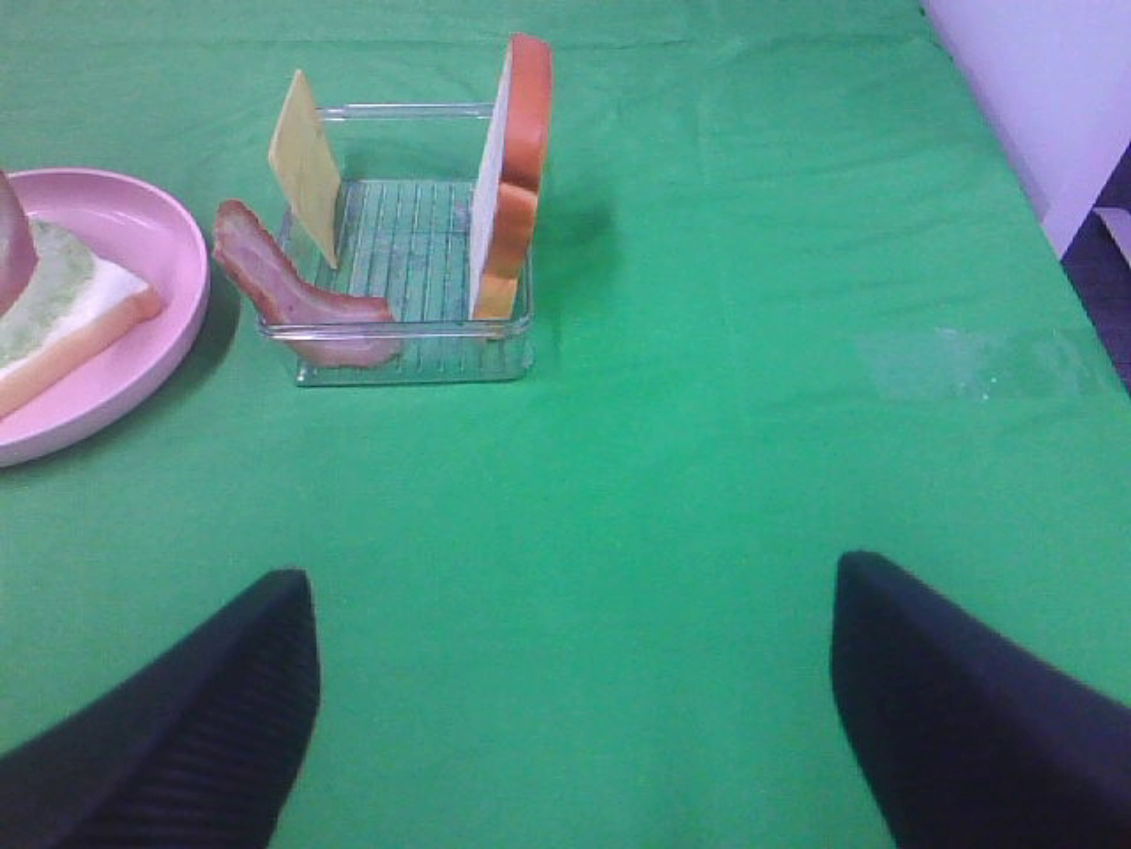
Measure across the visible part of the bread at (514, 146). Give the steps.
True size: about 13.9 cm
Edge pixels: (486, 317), (532, 38)
Size in pixels = sqrt((532 - 486)^2 + (317 - 38)^2) = 283 px
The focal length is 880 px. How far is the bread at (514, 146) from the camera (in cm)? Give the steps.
Depth = focal length * true size / size in pixels = 880 * 13.9 / 283 = 43.2 cm
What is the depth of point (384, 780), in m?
0.338
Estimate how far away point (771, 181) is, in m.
0.577
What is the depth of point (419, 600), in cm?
38.5
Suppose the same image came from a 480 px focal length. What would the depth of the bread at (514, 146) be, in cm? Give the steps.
Depth = focal length * true size / size in pixels = 480 * 13.9 / 283 = 23.6 cm
